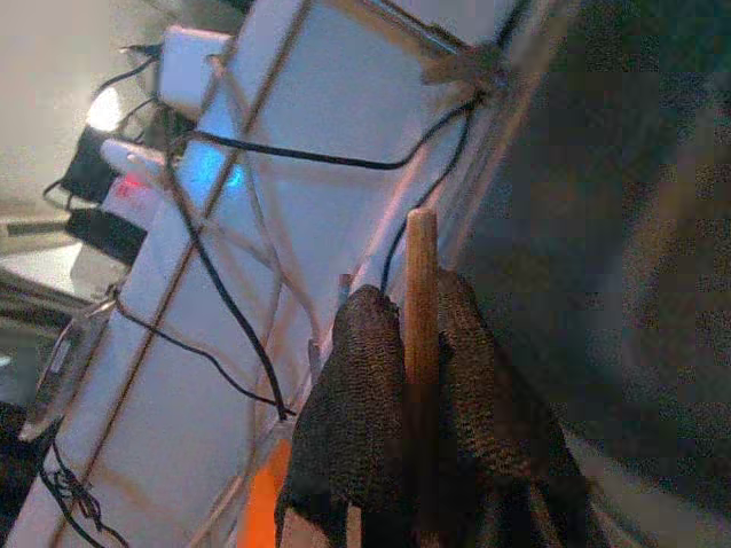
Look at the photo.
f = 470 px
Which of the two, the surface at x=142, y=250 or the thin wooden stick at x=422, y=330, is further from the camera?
The surface at x=142, y=250
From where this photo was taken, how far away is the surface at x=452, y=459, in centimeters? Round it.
Roughly 6 cm
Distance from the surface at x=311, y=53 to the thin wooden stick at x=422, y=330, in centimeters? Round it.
Roughly 43 cm
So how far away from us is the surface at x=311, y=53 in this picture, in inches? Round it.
Roughly 17 in
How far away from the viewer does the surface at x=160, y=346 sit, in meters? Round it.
Roughly 0.45 m
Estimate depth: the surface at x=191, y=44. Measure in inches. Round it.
Roughly 15 in
